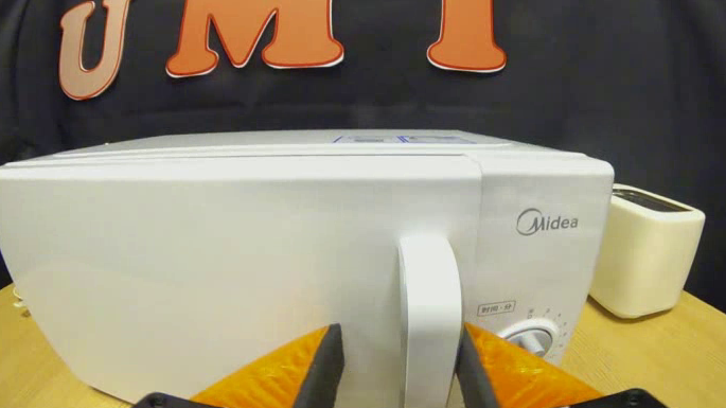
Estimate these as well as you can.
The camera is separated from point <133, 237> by 0.120 m.
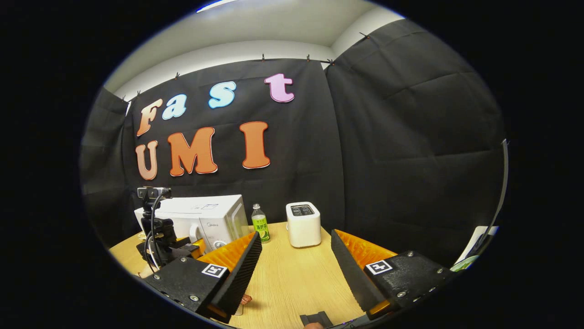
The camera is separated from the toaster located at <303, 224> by 0.511 m.
